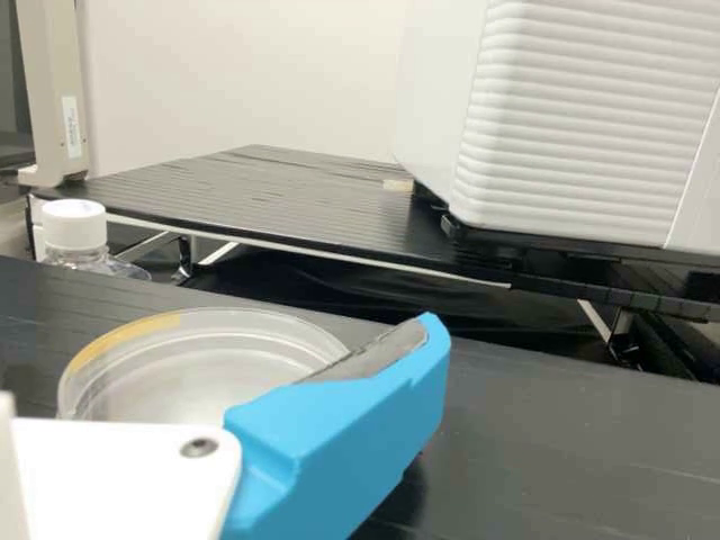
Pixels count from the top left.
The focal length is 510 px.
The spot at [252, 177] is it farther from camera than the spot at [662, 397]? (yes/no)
yes
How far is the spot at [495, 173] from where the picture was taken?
Approximately 29 centimetres.
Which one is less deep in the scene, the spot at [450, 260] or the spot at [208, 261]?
It looks like the spot at [450, 260] is nearer.
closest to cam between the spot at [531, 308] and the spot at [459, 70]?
The spot at [459, 70].
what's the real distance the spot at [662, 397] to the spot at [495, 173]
approx 14 centimetres
